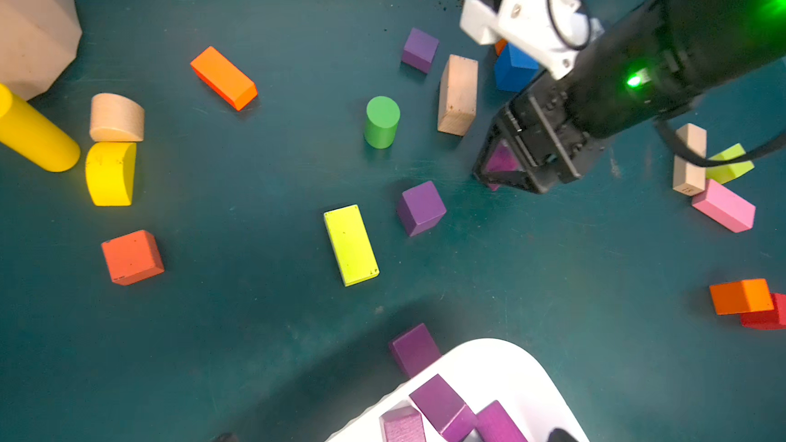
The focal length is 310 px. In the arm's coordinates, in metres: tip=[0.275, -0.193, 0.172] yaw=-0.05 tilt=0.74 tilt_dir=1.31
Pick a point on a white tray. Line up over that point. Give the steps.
White tray: at (519, 388)
Going straight down, the gripper lands at: (354, 382)
Gap right in the picture ≈ 0.127 m
Gap up in the picture ≈ -0.004 m
Picture right, in the arm's axes = (cos(yaw), sin(yaw)) = (cos(-0.05), sin(-0.05)) = (0.999, -0.050)
Picture up, in the arm's axes = (-sin(yaw), cos(yaw)) = (0.050, 0.999)
Move = gap right * picture right + gap up * picture up = 0.127 * (0.999, -0.050) + (-0.004) * (0.050, 0.999) = (0.127, -0.010) m
Target = tip + move = (0.275, -0.193) + (0.127, -0.010) = (0.402, -0.203) m
Length of the move = sqrt(0.127^2 + (-0.010)^2) = 0.127 m
Lined up already (within 0.02 m)? 0.127 >= 0.02, so no
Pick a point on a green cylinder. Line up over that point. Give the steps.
Green cylinder: at (383, 110)
Going straight down, the gripper lands at: (354, 382)
Gap right in the picture ≈ 0.016 m
Gap up in the picture ≈ 0.212 m
Picture right, in the arm's axes = (cos(yaw), sin(yaw)) = (cos(-0.05), sin(-0.05)) = (0.999, -0.050)
Picture up, in the arm's axes = (-sin(yaw), cos(yaw)) = (0.050, 0.999)
Move = gap right * picture right + gap up * picture up = 0.016 * (0.999, -0.050) + 0.212 * (0.050, 0.999) = (0.027, 0.211) m
Target = tip + move = (0.275, -0.193) + (0.027, 0.211) = (0.302, 0.018) m
Length of the move = sqrt(0.027^2 + 0.211^2) = 0.213 m
Lined up already (within 0.02 m)? 0.213 >= 0.02, so no
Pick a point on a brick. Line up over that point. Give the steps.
Brick: at (131, 252)
Going straight down, the gripper lands at: (354, 382)
Gap right in the picture ≈ -0.167 m
Gap up in the picture ≈ 0.090 m
Picture right, in the arm's axes = (cos(yaw), sin(yaw)) = (cos(-0.05), sin(-0.05)) = (0.999, -0.050)
Picture up, in the arm's axes = (-sin(yaw), cos(yaw)) = (0.050, 0.999)
Move = gap right * picture right + gap up * picture up = -0.167 * (0.999, -0.050) + 0.090 * (0.050, 0.999) = (-0.162, 0.098) m
Target = tip + move = (0.275, -0.193) + (-0.162, 0.098) = (0.113, -0.095) m
Length of the move = sqrt((-0.162)^2 + 0.098^2) = 0.189 m
Lined up already (within 0.02 m)? 0.189 >= 0.02, so no
